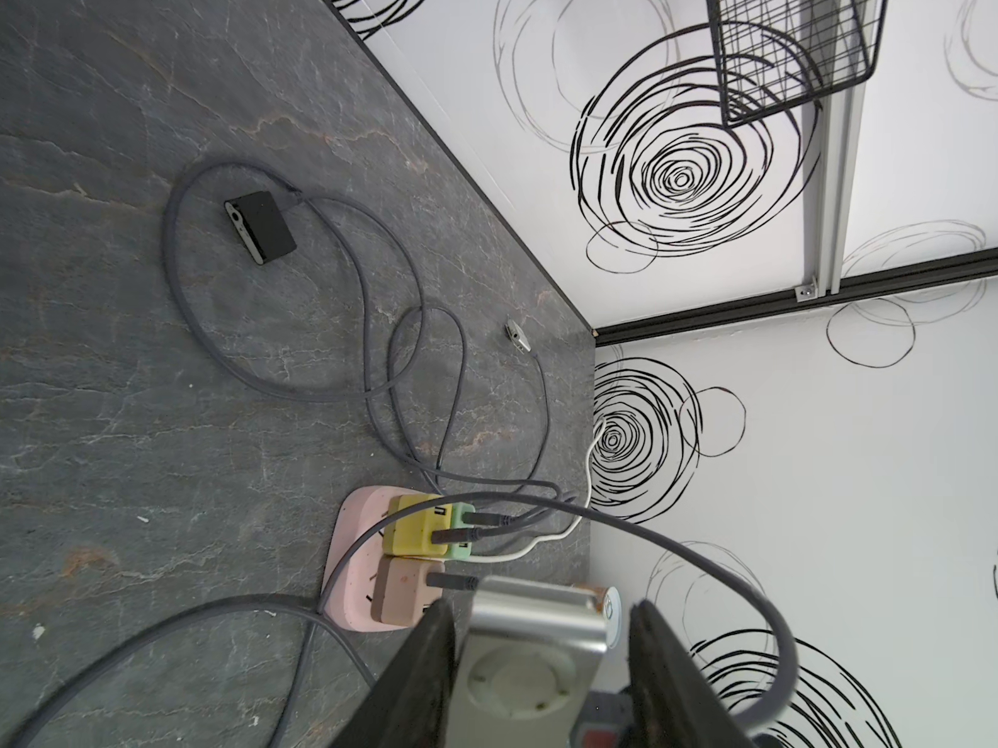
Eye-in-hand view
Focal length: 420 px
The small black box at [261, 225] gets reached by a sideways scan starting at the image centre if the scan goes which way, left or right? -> left
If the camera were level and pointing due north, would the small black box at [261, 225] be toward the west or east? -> west
